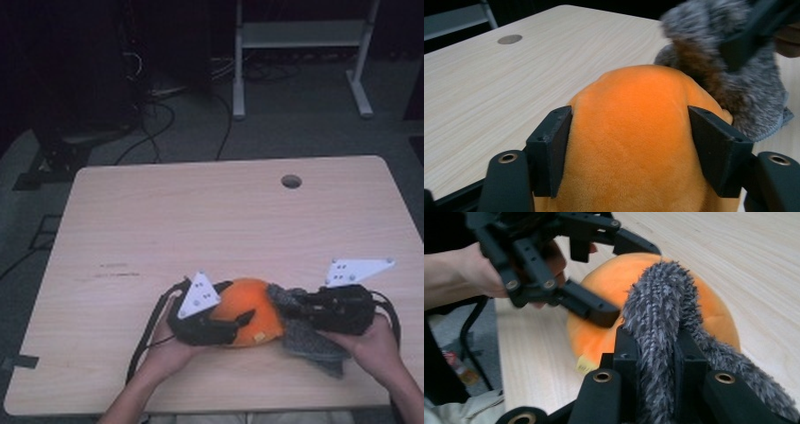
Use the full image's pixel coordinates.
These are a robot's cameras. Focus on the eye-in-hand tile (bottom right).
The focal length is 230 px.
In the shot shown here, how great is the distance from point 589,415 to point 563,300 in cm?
10.8

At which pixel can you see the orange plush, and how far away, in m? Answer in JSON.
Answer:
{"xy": [717, 309], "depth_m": 0.121}

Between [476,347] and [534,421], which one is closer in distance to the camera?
[534,421]

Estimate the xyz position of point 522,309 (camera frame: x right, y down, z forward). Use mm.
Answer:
(-125, -11, 331)

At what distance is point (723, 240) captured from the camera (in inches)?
13.44

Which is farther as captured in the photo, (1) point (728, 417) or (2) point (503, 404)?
(2) point (503, 404)

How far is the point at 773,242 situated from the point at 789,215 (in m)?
0.09

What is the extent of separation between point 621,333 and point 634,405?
0.03 m

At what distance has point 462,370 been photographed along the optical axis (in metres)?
1.12

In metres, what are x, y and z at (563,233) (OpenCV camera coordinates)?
(-0.040, -0.070, 0.195)

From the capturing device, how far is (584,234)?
0.632 ft

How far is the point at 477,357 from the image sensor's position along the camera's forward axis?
4.203 ft

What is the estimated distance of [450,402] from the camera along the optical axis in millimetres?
454

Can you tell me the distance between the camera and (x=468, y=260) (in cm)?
22.5

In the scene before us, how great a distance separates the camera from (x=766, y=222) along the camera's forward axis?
0.35 meters

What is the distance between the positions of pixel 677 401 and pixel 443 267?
276mm

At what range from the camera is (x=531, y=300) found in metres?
0.16

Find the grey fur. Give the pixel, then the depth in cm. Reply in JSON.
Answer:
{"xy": [659, 317], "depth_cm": 8.4}

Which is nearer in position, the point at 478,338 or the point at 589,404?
the point at 589,404
